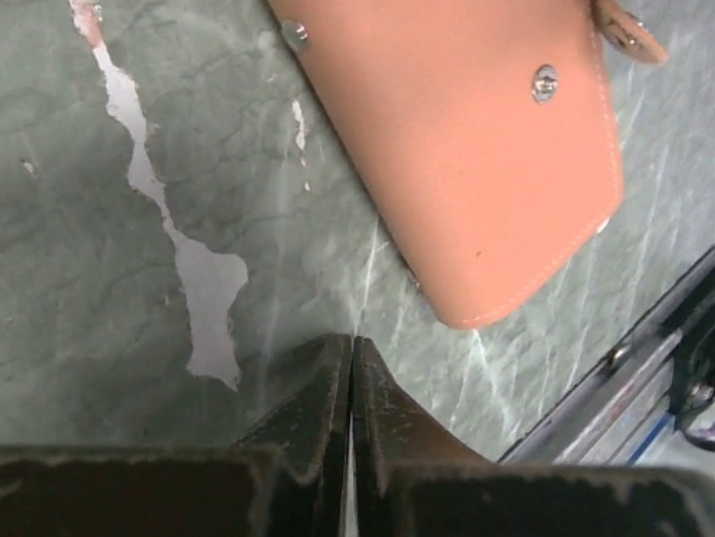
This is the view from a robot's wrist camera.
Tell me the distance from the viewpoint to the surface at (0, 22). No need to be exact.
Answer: 9 cm
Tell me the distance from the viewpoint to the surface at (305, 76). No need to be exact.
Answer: 13 cm
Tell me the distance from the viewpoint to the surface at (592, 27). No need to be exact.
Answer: 14 cm
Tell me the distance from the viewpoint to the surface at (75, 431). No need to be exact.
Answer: 11 cm
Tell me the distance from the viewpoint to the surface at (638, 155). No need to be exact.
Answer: 24 cm
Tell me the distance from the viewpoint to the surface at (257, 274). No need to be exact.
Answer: 13 cm
